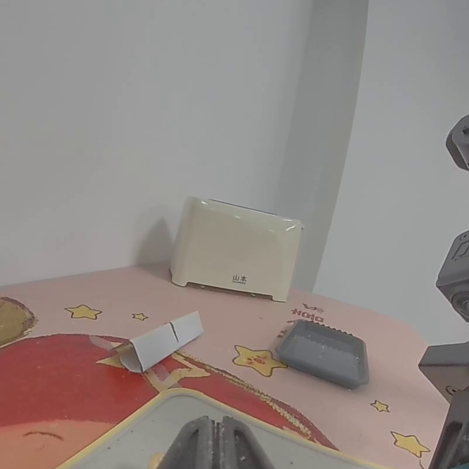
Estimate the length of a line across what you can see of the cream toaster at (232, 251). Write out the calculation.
Physical size ≈ 22.9 cm
Edge pixels: (175, 238), (295, 265)
Apparent size = sqrt((295 - 175)^2 + (265 - 238)^2) = 123 px
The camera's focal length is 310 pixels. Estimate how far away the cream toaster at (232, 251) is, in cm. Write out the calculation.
Depth = focal length * physical size / apparent size = 310 * 22.9 / 123 = 57.7 cm
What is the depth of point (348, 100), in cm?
123.8
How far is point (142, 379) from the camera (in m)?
0.237
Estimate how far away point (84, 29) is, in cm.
32.5
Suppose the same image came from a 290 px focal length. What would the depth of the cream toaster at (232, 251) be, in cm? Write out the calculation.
Depth = focal length * physical size / apparent size = 290 * 22.9 / 123 = 54.0 cm
